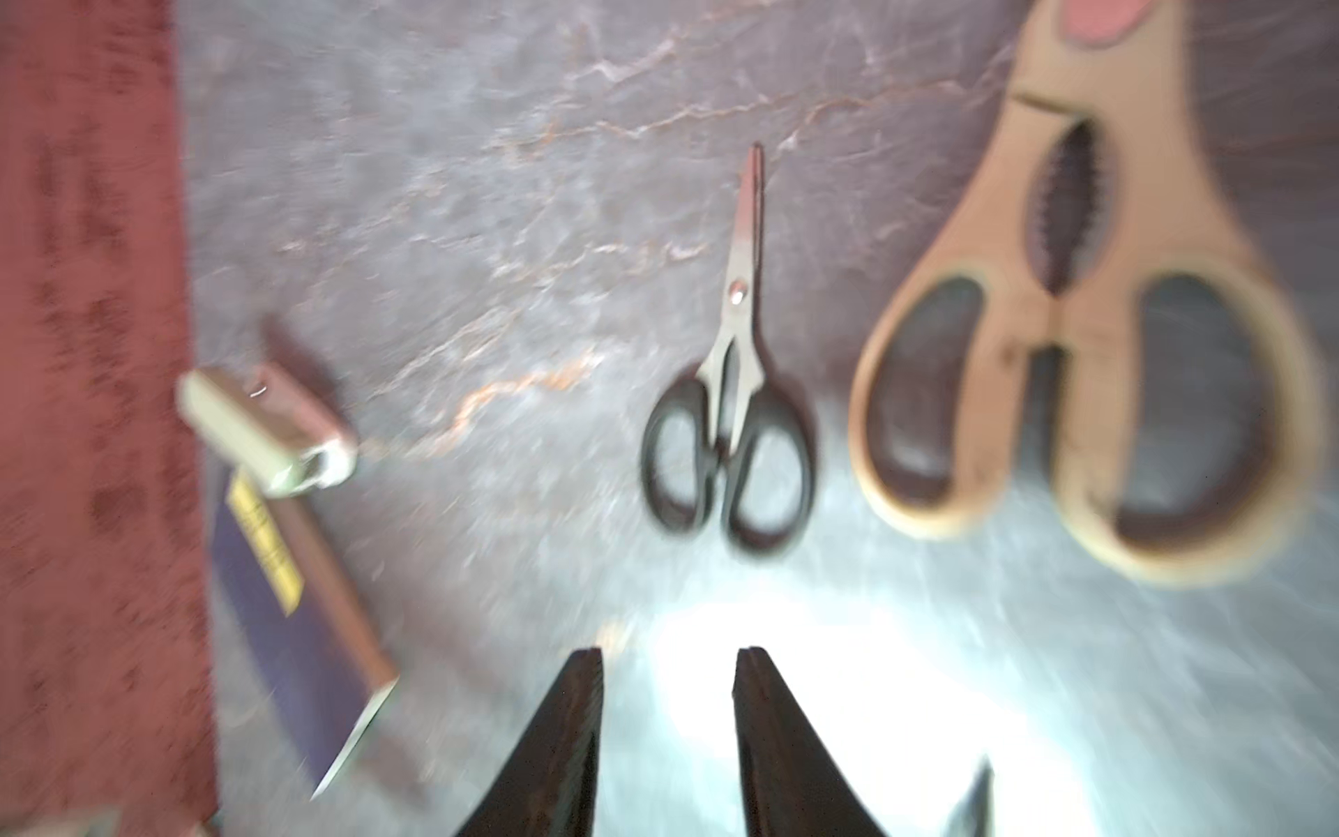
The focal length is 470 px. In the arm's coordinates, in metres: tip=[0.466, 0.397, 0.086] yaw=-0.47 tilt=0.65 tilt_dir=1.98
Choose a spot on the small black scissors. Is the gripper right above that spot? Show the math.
Small black scissors: pixel (727, 434)
Going straight down, the gripper lands at: (770, 565)
Gap right in the picture ≈ -0.015 m
Gap up in the picture ≈ 0.040 m
Picture right, in the arm's axes = (cos(yaw), sin(yaw)) = (cos(-0.47), sin(-0.47)) = (0.892, -0.453)
Picture up, in the arm's axes = (-sin(yaw), cos(yaw)) = (0.453, 0.892)
Move = gap right * picture right + gap up * picture up = -0.015 * (0.892, -0.453) + 0.040 * (0.453, 0.892) = (0.005, 0.042) m
Goal = tip + move = (0.466, 0.397) + (0.005, 0.042) = (0.471, 0.439) m
Distance to move = sqrt(0.005^2 + 0.042^2) = 0.042 m
Lined up (within 0.02 m)? 0.042 >= 0.02, so no
